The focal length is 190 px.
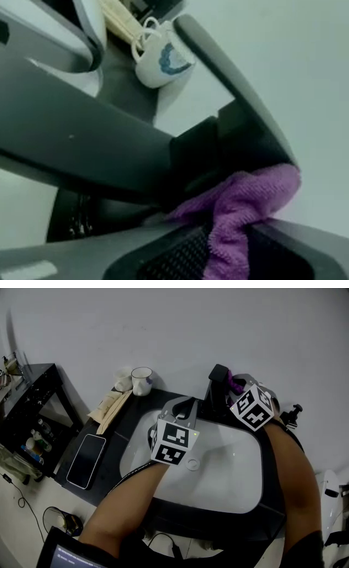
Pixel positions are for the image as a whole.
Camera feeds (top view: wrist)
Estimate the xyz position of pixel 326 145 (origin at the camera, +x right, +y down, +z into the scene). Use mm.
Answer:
(111, 6, 108)

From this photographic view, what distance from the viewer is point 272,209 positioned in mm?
92

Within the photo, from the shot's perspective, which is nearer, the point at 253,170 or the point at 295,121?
the point at 253,170

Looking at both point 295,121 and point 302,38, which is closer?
point 295,121

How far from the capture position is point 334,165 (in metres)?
0.098

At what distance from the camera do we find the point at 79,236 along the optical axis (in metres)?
0.160

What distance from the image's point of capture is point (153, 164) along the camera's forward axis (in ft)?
0.341

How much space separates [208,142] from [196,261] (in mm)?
61

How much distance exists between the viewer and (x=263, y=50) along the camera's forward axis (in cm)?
20.8

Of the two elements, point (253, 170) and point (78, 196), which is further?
point (78, 196)

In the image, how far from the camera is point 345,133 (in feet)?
0.323

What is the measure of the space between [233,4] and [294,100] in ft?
1.140

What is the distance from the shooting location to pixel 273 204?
0.090 meters

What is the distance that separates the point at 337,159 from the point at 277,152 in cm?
5.8

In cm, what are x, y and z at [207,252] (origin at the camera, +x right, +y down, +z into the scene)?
(1.5, 6.2, 9.5)

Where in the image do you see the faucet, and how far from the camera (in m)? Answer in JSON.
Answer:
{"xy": [58, 132], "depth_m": 0.074}

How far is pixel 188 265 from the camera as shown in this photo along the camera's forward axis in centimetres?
8.0

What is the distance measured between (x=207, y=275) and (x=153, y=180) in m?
0.059
